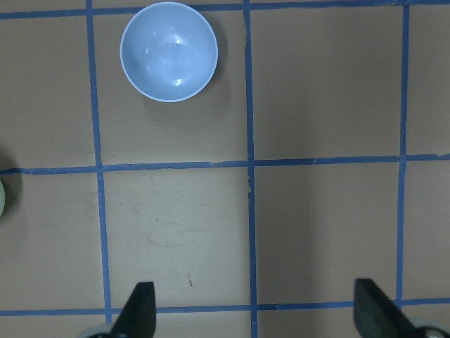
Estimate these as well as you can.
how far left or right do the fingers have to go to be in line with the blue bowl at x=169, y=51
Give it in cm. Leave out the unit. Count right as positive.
-10.3
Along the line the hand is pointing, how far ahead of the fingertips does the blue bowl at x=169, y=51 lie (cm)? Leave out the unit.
36.2
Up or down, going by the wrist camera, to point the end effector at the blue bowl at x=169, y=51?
up
